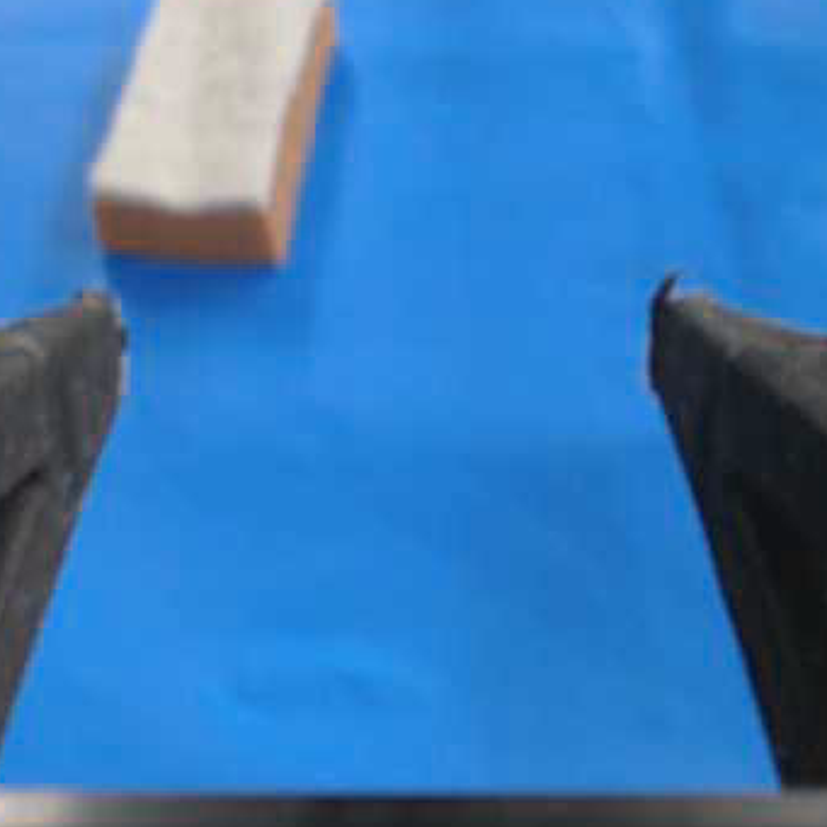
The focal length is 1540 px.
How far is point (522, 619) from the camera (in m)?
0.395
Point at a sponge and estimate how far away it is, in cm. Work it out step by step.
Location: (202, 163)
Edges: (125, 89), (314, 132)
Span in pixels = √((314 - 125)² + (132 - 89)²) = 194 px
Physical span ≈ 6.3 cm
Distance = focal length × physical span / span in pixels = 1540 × 6.3 / 194 = 50.0 cm
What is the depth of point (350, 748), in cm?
37.6
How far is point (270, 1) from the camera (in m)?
0.506
